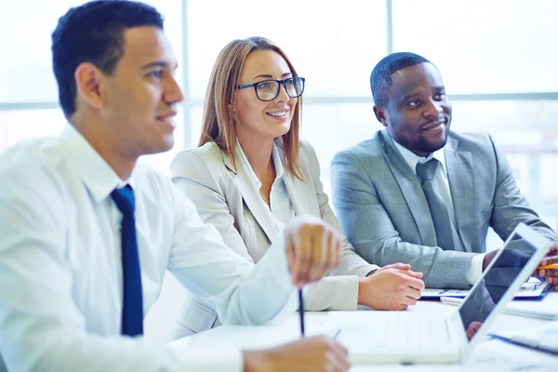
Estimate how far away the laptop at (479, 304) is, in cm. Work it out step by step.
Edge pixels: (342, 343), (550, 243)
Actual size ≈ 40.5 cm
Apparent size = √((550 − 342)² + (343 − 243)²) = 231 px
Focal length ≈ 1160 px
Distance = focal length × actual size ÷ apparent size = 1160 × 40.5 ÷ 231 = 203.4 cm
